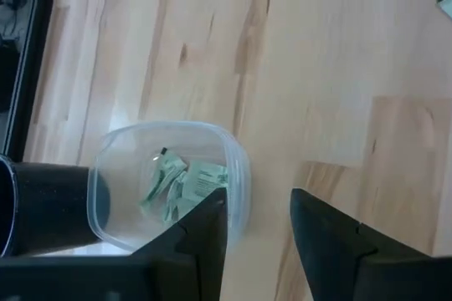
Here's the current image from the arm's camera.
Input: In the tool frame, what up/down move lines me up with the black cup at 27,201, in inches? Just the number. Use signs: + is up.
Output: -2.2
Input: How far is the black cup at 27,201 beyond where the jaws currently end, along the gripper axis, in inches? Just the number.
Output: 3.7
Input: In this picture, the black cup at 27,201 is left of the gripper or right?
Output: left
